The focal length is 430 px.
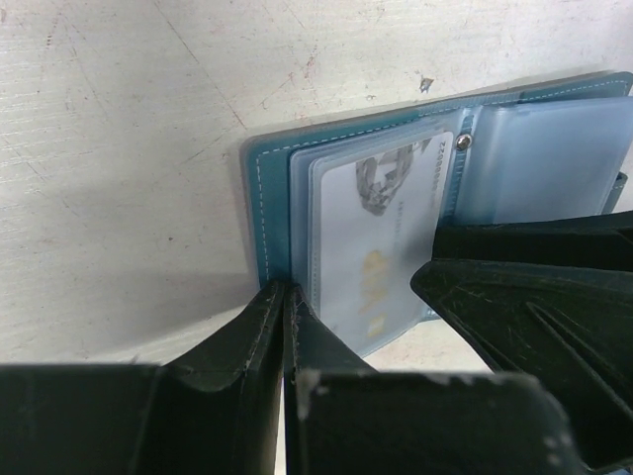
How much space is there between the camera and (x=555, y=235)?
6.02 inches

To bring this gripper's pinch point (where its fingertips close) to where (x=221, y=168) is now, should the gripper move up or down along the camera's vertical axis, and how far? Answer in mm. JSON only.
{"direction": "up", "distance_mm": 38}

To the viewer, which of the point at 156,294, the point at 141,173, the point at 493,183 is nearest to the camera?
the point at 141,173

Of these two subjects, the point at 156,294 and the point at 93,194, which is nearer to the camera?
the point at 93,194

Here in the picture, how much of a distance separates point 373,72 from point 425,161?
0.034m

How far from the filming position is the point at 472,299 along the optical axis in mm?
138

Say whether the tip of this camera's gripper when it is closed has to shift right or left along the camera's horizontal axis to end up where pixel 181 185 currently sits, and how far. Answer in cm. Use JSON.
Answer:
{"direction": "left", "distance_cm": 2.6}

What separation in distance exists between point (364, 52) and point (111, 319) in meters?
0.110

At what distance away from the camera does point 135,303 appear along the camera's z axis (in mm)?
130

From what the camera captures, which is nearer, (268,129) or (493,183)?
(268,129)

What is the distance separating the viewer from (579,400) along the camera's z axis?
127 mm

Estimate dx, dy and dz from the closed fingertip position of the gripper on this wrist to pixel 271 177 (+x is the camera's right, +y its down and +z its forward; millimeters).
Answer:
(-2, -36, -23)

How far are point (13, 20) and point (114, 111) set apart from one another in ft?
0.084

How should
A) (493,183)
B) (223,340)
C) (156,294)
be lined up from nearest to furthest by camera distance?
1. (223,340)
2. (156,294)
3. (493,183)

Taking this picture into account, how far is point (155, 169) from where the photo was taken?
0.113 metres

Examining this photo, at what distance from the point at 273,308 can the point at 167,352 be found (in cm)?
5.7

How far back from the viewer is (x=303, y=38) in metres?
0.113

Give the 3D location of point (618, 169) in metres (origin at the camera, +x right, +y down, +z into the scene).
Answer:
(0.123, -0.028, 0.179)

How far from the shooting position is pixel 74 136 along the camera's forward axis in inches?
3.93

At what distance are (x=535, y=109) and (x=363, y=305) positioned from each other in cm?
9.0

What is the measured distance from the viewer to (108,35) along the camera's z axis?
0.093 m

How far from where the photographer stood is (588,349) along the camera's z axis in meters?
0.124

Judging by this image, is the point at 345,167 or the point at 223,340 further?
the point at 345,167

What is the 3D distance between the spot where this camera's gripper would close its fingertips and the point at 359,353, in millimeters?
49

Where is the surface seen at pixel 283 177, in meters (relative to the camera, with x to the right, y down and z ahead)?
(-0.010, -0.018, 0.128)

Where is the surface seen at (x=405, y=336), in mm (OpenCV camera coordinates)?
(42, 48, 206)

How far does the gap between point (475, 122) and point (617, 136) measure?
0.205ft
